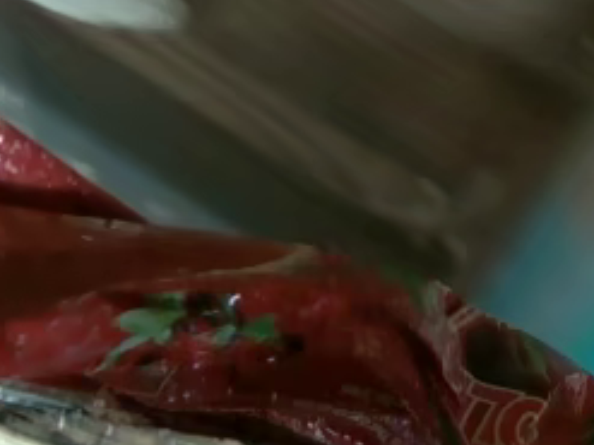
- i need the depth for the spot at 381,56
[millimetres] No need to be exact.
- roughly 221 mm
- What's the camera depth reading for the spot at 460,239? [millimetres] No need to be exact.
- roughly 224 mm
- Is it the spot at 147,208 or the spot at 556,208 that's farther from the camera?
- the spot at 147,208
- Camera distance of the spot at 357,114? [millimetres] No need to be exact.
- roughly 227 mm
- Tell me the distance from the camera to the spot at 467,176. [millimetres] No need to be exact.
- roughly 219 mm
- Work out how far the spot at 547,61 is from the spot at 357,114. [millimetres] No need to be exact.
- roughly 56 mm
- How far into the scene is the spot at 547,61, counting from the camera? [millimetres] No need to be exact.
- roughly 206 mm
